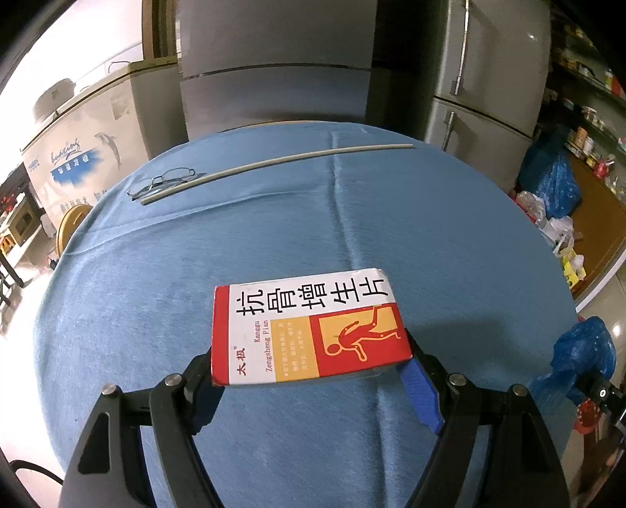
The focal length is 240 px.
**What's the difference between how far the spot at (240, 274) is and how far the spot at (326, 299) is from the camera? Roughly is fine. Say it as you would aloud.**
Twelve centimetres

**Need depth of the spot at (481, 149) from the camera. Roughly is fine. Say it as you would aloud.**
Sixty-four centimetres

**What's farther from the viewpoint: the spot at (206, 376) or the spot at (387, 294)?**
The spot at (387, 294)

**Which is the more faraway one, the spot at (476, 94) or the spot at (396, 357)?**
The spot at (476, 94)

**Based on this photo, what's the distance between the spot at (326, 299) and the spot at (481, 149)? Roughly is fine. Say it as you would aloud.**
Ninety-four centimetres

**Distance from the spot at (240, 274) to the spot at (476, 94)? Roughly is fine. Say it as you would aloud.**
Eighty-eight centimetres

